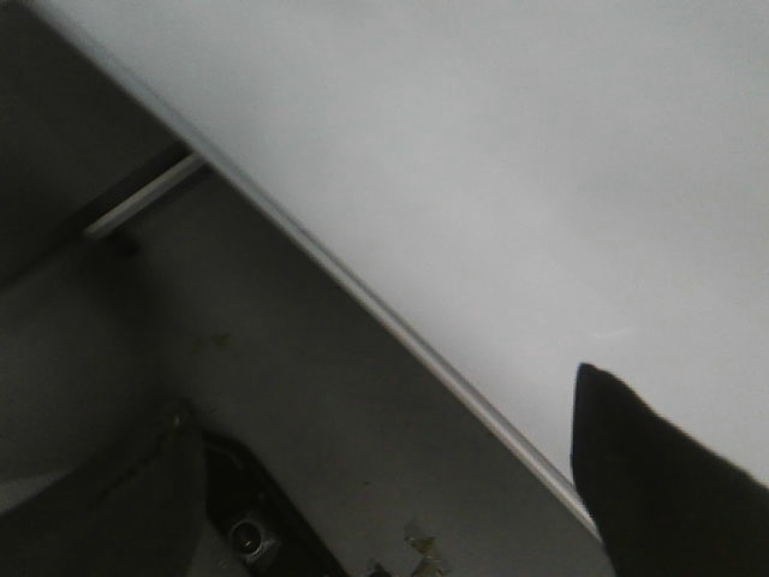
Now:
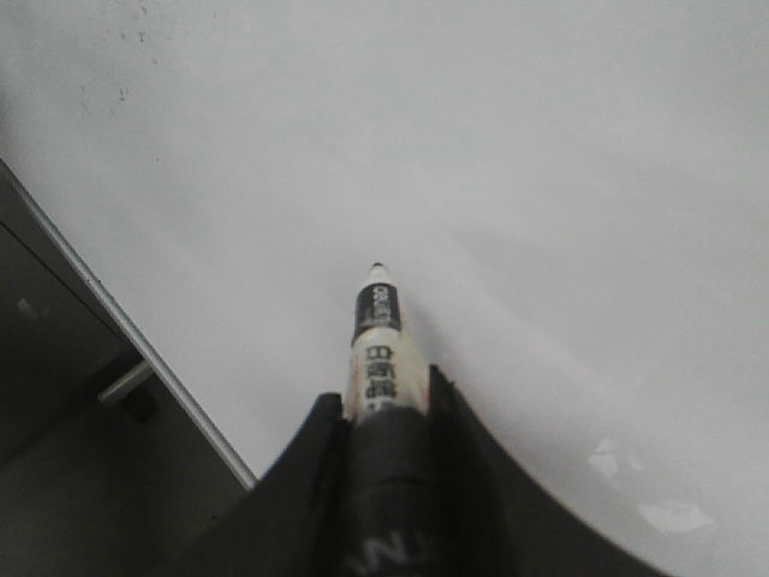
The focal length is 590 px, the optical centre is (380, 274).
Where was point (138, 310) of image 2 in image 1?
[158, 73]
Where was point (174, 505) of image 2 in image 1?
[165, 324]
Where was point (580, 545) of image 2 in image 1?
on the gripper
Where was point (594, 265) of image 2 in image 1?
out of view
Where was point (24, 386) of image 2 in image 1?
[17, 210]
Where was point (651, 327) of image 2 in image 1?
out of view
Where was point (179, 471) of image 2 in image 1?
[168, 297]
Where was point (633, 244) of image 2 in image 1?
out of view
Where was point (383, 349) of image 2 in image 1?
out of view
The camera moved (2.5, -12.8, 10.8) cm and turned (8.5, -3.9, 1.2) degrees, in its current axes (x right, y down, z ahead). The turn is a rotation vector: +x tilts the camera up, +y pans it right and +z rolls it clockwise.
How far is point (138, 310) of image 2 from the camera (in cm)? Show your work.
Match in image 1: (158, 73)
Lens distortion: small
Without the rotation = (158, 73) rotated by (-8.5, 3.9, -1.2) degrees = (207, 174)
Parallax in y = 174 - 310 = -136 px
Pixels from centre = 174 - 274 = -100 px
Depth = (focal length * move down - pixels from centre * move ahead) / parallax = (590 * (-12.8) - (-100) * 10.8) / (-136) = (-7552 - (-1080)) / (-136) = -6472 / (-136) = 47.6 cm
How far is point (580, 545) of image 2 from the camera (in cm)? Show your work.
Match in image 1: it moves with the camera, so can't triangulate
Estimated depth: about 6.5 cm
